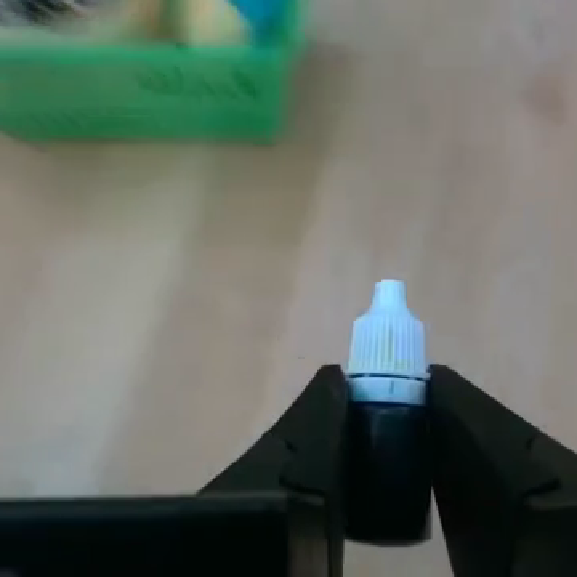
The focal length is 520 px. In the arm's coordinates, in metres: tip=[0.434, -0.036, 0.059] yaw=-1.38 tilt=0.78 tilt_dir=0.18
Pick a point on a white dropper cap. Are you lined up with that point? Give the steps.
White dropper cap: pixel (388, 327)
Going straight down, the gripper lands at: (382, 384)
Offset right in the picture ≈ 0.000 m
Offset up in the picture ≈ 0.006 m
Picture right, in the arm's axes = (cos(yaw), sin(yaw)) = (cos(-1.38), sin(-1.38)) = (0.190, -0.982)
Picture up, in the arm's axes = (-sin(yaw), cos(yaw)) = (0.982, 0.190)
Move = offset right × picture right + offset up × picture up = 0.000 × (0.190, -0.982) + 0.006 × (0.982, 0.190) = (0.006, 0.001) m
Goal = tip + move = (0.434, -0.036) + (0.006, 0.001) = (0.440, -0.035) m
Distance to move = √(0.006² + 0.001²) = 0.006 m
Lined up (within 0.02 m)? 0.006 < 0.02, so yes
